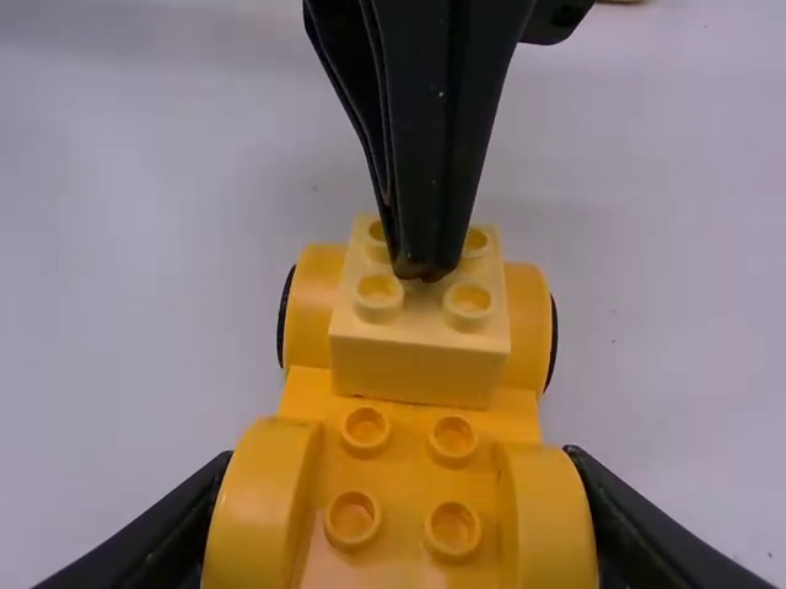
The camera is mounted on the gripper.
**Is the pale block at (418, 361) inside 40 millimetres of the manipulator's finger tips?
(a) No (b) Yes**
(b) Yes

